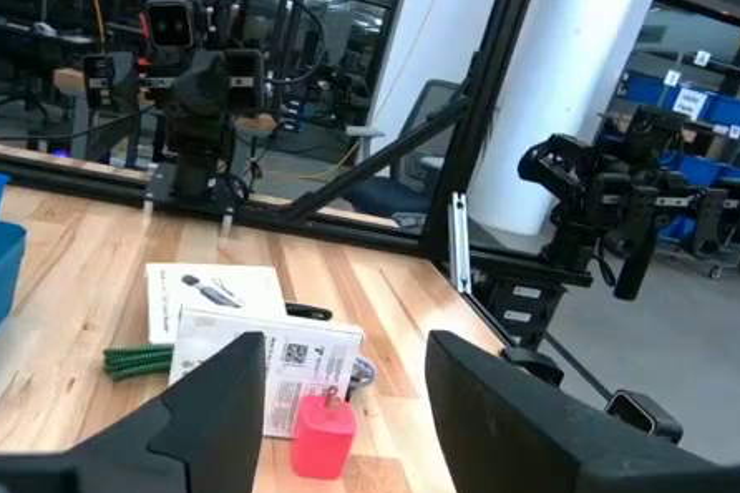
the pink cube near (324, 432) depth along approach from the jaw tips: 16.9 centimeters
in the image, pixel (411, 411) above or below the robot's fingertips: below
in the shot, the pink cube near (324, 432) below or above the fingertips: below
